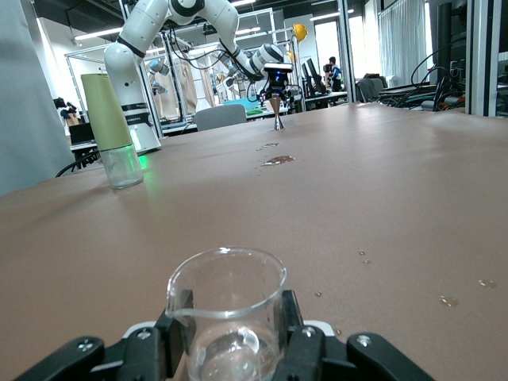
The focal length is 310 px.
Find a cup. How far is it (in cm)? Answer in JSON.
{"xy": [233, 336], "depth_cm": 12.9}
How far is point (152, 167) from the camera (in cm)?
83.7
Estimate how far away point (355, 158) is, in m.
0.540
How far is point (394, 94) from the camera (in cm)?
139.6
